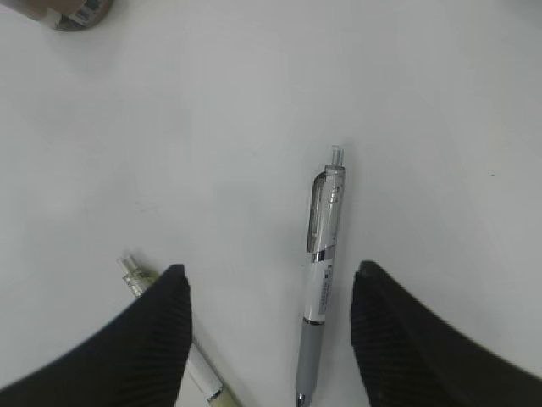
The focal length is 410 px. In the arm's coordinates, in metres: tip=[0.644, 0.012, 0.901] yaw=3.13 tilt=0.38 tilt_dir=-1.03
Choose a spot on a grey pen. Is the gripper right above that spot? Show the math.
Grey pen: pixel (328, 186)
Going straight down, the gripper lands at: (305, 213)
Offset right in the image ~ 0.013 m
Offset up in the image ~ 0.015 m
Image right, in the arm's axes = (cos(yaw), sin(yaw)) = (cos(3.13), sin(3.13)) = (-1.000, 0.012)
Image up, in the arm's axes = (-sin(yaw), cos(yaw)) = (-0.012, -1.000)
Move = offset right * image right + offset up * image up = 0.013 * (-1.000, 0.012) + 0.015 * (-0.012, -1.000) = (-0.013, -0.015) m
New position = tip + move = (0.644, 0.012) + (-0.013, -0.015) = (0.631, -0.003) m
Distance to move = sqrt((-0.013)**2 + (-0.015)**2) = 0.01985 m
Lined up (within 0.02 m)? 0.01985 < 0.02, so yes
